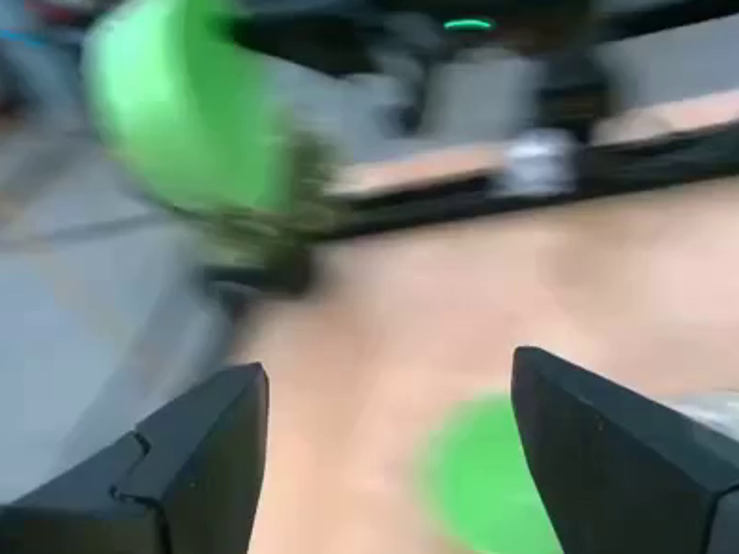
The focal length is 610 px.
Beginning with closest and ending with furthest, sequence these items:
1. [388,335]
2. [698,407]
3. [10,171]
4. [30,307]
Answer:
[698,407] < [388,335] < [30,307] < [10,171]

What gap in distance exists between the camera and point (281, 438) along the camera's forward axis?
0.52 meters

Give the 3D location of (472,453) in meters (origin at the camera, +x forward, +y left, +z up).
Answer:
(0.413, -0.068, -0.118)

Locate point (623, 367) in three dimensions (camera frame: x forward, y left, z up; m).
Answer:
(0.473, -0.192, -0.068)

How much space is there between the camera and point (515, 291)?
22.68 inches

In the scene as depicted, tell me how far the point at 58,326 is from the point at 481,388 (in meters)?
2.54

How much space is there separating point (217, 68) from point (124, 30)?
0.189 feet

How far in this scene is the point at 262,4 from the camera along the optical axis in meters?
0.33

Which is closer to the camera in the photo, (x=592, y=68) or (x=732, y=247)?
(x=732, y=247)

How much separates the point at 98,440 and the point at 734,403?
1944 mm

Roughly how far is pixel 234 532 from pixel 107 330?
8.441 feet

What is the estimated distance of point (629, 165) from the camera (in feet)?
2.10

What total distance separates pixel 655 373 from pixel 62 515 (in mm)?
481

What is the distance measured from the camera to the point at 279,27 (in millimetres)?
326

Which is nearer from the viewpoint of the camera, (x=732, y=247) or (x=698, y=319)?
(x=698, y=319)

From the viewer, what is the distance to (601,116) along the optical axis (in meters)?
0.63

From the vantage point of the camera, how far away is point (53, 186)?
4153 mm

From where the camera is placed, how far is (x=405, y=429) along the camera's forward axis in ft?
1.61

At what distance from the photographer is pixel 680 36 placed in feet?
2.95

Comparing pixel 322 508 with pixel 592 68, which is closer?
pixel 322 508

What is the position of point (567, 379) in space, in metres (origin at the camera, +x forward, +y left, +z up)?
(0.092, -0.029, -0.015)

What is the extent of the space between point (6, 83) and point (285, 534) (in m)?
5.62

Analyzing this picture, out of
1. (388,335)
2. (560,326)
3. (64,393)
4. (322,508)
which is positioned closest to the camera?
(322,508)
